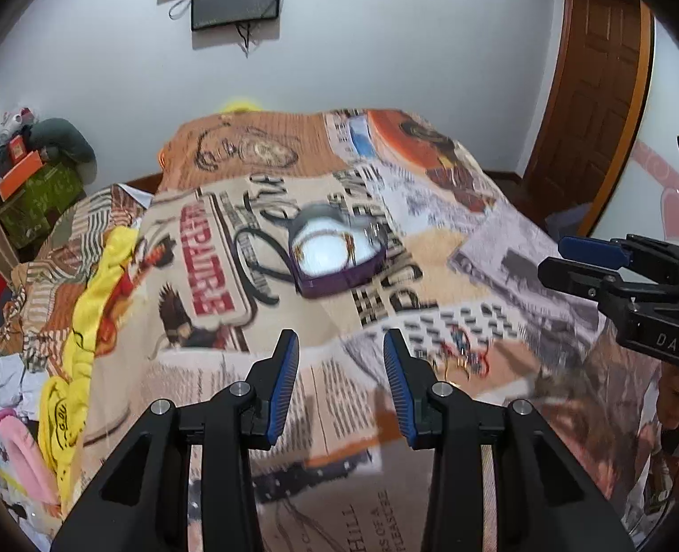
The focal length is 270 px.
What's the depth to the spot at column 323, row 422 (centimetres)?
16.1
Please report how much more distance separates the camera from the printed bedspread at column 217, row 271 than from the spot at column 209, row 471. [centimetres]
21.4
Report the depth value at the purple heart-shaped jewelry box at column 337, row 259. [centimetres]
26.0
From the camera's point of view, how much farther is the spot at column 310, row 95 than the spot at column 123, row 326 (centimetres)?
92.2
